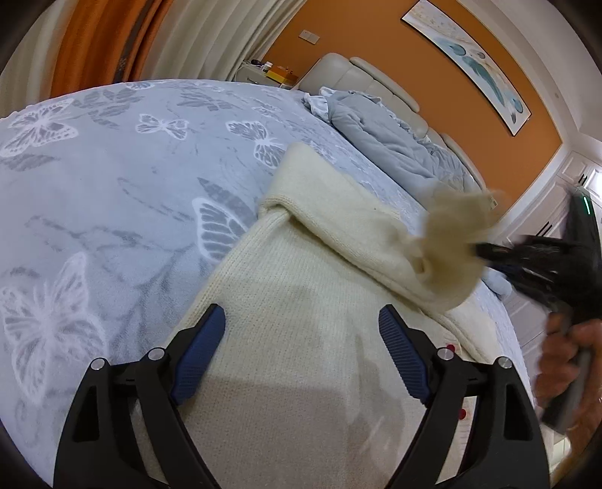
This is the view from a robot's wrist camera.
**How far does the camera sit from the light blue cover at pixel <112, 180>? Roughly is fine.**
11 centimetres

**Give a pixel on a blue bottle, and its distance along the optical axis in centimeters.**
I can't see the blue bottle here.

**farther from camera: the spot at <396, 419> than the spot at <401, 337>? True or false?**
true

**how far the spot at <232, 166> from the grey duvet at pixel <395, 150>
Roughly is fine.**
85 centimetres

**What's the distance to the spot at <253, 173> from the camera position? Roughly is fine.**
22 centimetres

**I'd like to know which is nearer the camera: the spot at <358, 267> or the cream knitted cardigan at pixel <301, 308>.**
the cream knitted cardigan at pixel <301, 308>

